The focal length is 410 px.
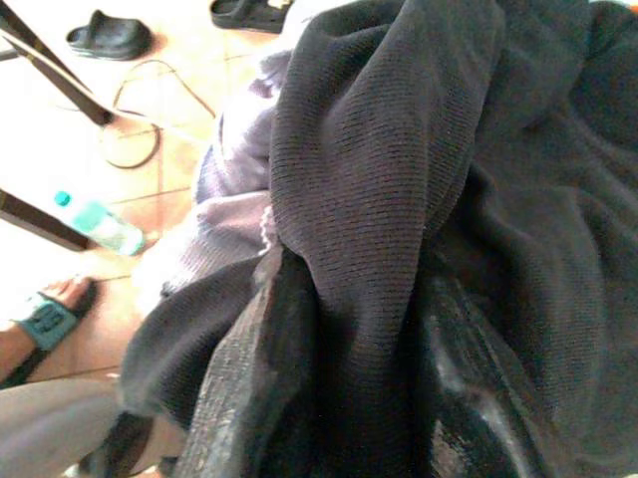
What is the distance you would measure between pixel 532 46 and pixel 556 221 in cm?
6.4

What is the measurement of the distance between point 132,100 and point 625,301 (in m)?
1.079

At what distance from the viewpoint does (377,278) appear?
65 mm

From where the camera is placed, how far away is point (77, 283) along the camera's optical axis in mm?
805

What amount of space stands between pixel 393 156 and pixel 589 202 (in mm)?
71

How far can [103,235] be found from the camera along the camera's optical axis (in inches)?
29.43

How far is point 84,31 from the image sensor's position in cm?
100.4

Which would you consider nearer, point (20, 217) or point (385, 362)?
point (385, 362)

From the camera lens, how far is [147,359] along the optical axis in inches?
3.67

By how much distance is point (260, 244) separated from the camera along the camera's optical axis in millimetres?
111

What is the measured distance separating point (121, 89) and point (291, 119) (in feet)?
3.542

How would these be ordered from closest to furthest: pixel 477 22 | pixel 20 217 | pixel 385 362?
pixel 385 362
pixel 477 22
pixel 20 217

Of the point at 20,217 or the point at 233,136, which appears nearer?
the point at 233,136

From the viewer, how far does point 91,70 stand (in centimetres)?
102.9

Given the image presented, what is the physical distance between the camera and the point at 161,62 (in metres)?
1.001

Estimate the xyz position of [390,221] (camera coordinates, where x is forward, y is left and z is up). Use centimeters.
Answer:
(6.7, -1.2, 0.2)

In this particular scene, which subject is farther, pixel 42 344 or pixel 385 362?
pixel 42 344

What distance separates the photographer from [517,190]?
105 millimetres

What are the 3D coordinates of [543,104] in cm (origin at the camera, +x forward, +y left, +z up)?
(12.4, -7.0, 4.0)

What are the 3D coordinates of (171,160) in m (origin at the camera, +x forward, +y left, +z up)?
(0.896, 0.324, 0.164)

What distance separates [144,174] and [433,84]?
914 millimetres

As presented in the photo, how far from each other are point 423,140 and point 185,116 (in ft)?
3.120

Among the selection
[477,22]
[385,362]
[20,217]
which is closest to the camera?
[385,362]
